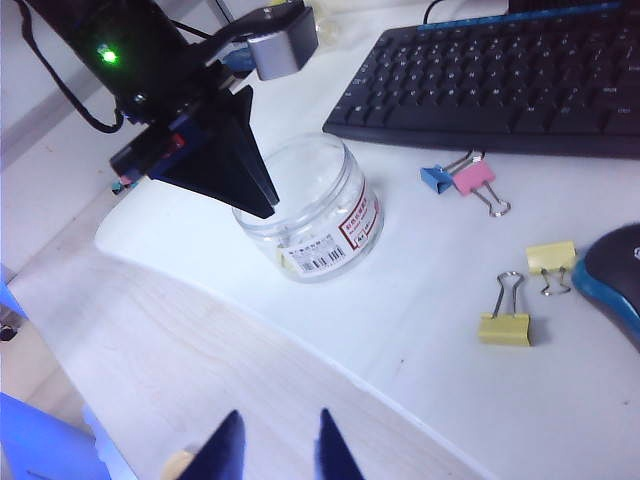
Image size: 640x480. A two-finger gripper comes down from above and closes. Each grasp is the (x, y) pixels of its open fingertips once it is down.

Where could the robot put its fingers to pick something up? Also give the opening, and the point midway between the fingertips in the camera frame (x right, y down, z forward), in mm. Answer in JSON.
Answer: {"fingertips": [[485, 368], [521, 294]], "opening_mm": 50, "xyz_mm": [99, 51, 254]}

